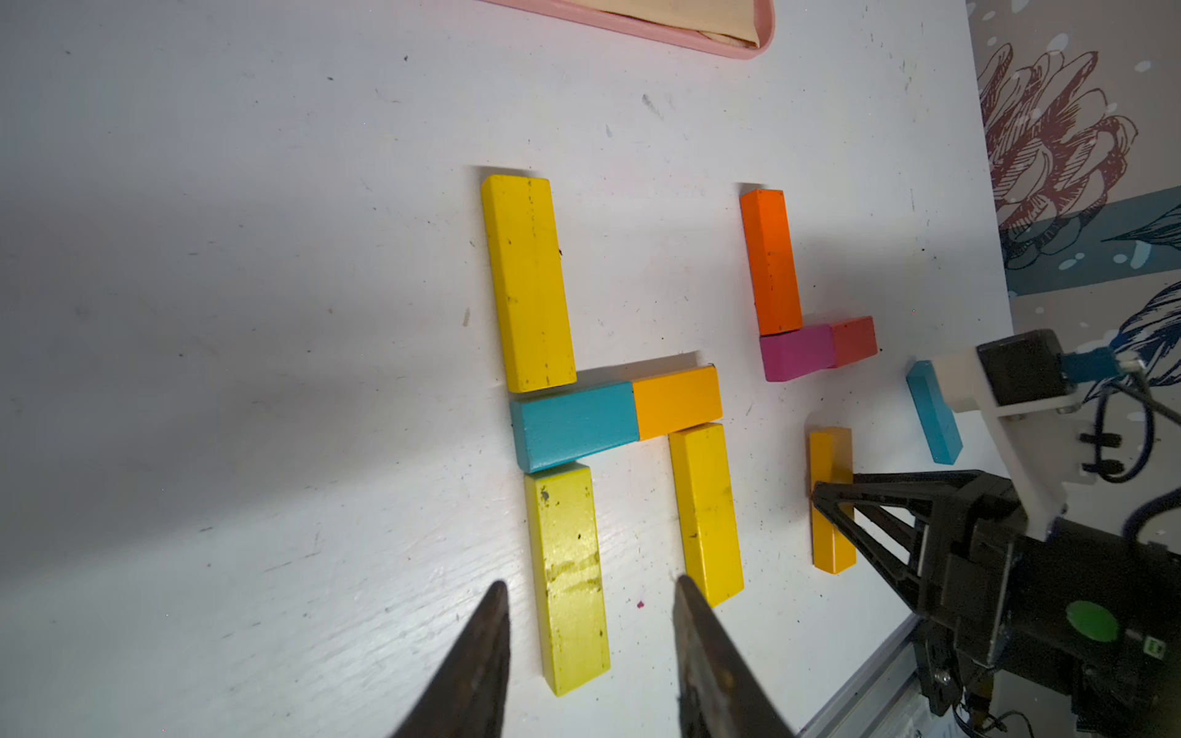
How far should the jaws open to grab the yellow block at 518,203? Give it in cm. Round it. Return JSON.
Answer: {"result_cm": 3}
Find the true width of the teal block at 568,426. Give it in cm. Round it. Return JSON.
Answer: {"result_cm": 3}
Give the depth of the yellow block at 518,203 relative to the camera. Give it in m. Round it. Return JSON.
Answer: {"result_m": 0.19}
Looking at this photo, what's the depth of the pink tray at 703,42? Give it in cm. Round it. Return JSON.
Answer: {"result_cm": 26}
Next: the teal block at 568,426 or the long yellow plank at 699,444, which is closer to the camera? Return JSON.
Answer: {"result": "teal block"}
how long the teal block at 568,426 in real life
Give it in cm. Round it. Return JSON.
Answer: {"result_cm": 6}
